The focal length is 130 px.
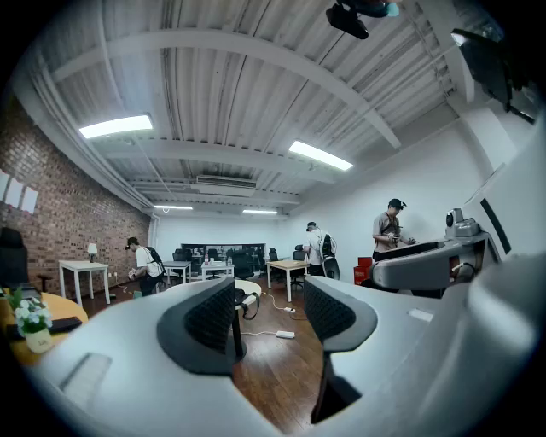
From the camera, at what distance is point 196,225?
4706 millimetres

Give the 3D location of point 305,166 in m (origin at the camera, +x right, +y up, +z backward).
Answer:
(0.732, 1.089, -2.731)

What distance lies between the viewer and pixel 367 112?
3.767 feet

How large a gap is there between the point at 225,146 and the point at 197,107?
83.8cm

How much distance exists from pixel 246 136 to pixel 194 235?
431.8 centimetres

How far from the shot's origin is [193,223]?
183.67 inches

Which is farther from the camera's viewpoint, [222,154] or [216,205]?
[216,205]

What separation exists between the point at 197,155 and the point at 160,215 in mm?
4038

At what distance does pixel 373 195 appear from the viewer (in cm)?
231.9

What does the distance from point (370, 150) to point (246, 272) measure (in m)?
4.401

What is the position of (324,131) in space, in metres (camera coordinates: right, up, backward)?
(0.868, 1.425, -1.857)

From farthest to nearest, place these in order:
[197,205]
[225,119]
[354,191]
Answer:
1. [197,205]
2. [354,191]
3. [225,119]

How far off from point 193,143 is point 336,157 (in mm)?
2351

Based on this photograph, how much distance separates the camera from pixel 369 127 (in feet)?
5.404

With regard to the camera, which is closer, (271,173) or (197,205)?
(271,173)

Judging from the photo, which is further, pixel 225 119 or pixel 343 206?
pixel 343 206

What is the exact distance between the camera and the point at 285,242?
557.0cm

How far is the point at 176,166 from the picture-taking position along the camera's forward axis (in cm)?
239.5

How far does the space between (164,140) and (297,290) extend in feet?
14.356

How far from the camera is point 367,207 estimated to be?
2461mm

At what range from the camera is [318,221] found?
151.66 inches

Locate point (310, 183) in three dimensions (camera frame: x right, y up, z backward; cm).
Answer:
(112.8, 98.9, -377.5)

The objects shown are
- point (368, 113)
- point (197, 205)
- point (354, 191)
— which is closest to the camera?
point (368, 113)
